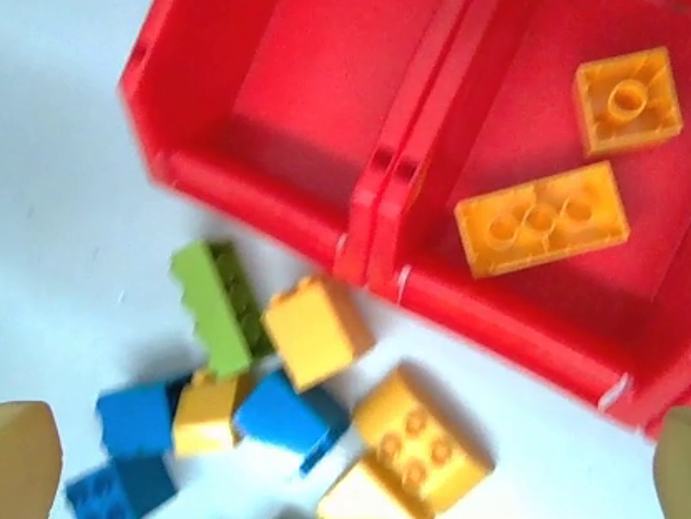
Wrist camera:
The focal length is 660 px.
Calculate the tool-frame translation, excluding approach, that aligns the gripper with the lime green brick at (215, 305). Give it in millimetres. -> left by 66mm; down by 107mm
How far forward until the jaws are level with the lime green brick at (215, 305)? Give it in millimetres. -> 181mm
